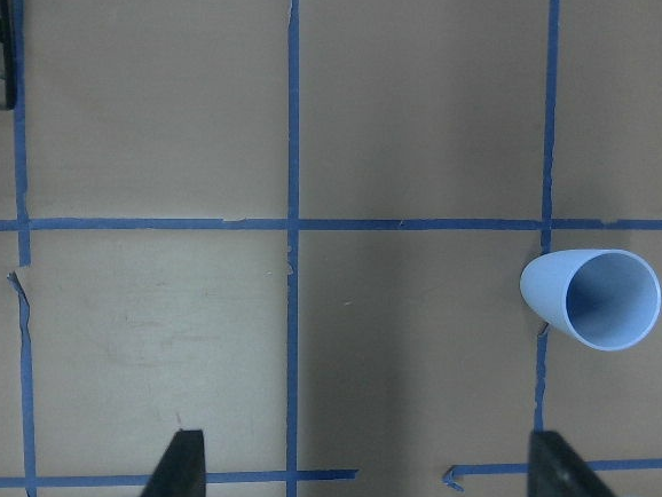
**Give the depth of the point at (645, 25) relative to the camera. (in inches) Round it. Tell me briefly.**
That's 20 inches.

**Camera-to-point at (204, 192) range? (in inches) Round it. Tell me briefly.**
Depth: 19 inches.

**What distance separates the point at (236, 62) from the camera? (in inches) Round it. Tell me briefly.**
Roughly 19 inches from the viewpoint.

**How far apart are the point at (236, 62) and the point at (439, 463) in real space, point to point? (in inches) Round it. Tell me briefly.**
Roughly 17 inches in a straight line.

